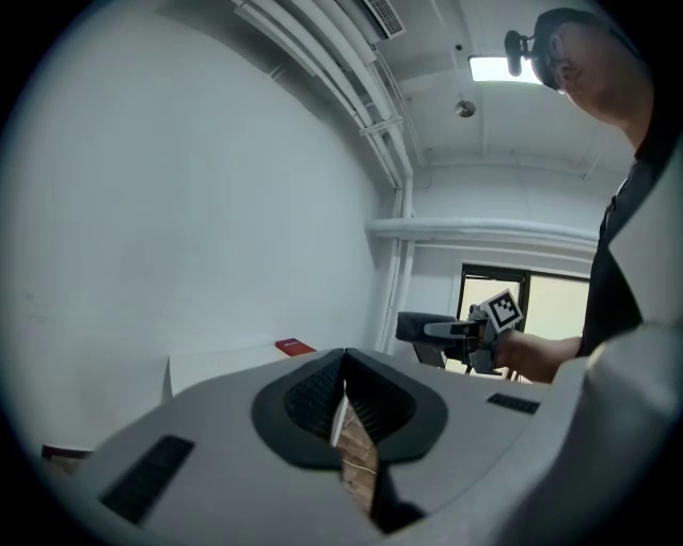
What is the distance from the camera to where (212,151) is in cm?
57.1

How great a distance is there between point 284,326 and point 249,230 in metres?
0.693

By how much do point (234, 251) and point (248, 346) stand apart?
58.3 centimetres

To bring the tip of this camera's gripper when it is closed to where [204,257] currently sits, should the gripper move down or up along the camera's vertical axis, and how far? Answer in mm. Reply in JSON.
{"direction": "up", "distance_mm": 121}

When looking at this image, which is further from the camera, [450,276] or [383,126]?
[450,276]

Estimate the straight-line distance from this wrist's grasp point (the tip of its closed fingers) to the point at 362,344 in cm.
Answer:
226.8

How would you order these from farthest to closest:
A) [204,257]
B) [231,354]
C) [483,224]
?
[483,224] > [231,354] > [204,257]

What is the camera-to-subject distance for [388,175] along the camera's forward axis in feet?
5.774

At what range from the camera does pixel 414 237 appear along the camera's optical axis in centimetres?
175.5

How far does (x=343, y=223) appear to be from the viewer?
153.6 cm

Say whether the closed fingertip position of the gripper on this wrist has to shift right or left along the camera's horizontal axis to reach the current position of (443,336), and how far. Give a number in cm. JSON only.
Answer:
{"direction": "right", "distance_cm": 18.2}

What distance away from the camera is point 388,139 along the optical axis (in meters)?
1.448

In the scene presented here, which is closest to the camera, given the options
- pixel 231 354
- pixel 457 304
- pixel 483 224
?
pixel 231 354

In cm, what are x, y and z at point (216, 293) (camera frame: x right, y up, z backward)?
(-66.2, -11.8, -70.7)

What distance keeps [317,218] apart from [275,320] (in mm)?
842

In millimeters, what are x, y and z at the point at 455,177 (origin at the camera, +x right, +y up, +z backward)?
(1433, 1203, -1635)

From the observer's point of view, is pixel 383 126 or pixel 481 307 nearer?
pixel 481 307

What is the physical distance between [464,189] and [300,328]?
2.371m

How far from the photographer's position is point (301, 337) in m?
1.225

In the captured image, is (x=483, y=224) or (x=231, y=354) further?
(x=483, y=224)

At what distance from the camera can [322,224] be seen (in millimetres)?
1310

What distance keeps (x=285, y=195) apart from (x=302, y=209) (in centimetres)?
16.9

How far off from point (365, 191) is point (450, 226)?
41.43 inches

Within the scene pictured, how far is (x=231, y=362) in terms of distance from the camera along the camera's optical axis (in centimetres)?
66.7

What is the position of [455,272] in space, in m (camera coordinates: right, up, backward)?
(1.342, -0.014, -1.698)

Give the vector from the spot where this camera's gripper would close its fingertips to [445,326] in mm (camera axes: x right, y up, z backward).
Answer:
(186, -52, -155)

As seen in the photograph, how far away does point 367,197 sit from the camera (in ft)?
6.156
